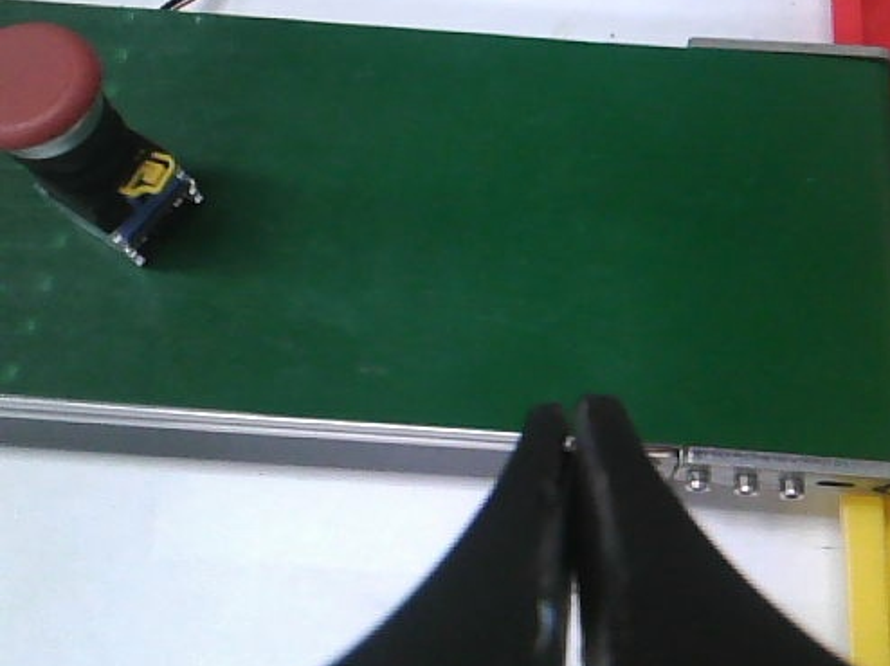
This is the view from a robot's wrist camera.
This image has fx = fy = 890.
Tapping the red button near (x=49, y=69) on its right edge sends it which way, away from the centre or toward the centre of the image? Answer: away from the centre
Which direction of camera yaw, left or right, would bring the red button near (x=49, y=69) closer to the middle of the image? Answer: left
